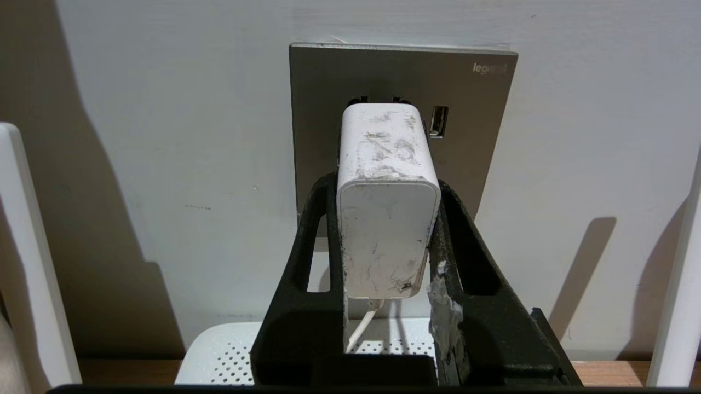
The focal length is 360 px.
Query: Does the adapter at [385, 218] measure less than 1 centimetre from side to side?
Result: no
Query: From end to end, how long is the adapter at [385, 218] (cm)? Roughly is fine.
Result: approximately 7 centimetres
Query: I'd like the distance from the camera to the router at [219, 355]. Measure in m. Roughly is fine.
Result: approximately 0.19 metres
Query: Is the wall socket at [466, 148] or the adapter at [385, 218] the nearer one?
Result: the adapter
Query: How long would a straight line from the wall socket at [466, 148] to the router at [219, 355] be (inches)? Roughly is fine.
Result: approximately 6 inches
